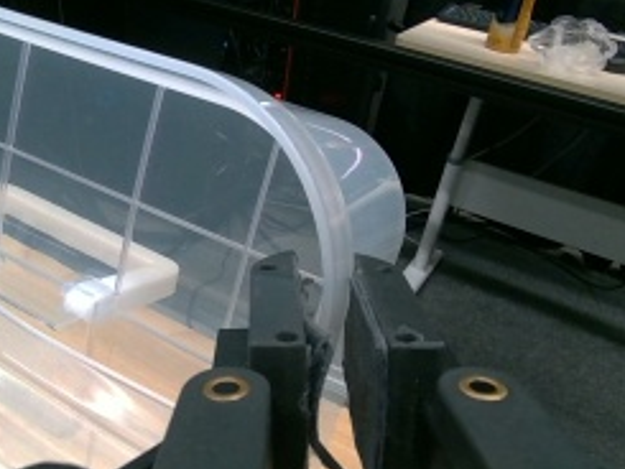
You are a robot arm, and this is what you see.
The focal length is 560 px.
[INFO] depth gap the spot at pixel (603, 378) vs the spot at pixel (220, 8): 0.33 meters
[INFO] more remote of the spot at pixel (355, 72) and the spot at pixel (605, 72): The spot at pixel (355, 72)
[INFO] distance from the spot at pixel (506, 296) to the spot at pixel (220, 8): 1.16 meters
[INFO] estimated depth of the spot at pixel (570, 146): 1.65 meters
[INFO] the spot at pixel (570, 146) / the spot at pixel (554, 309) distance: 0.48 meters
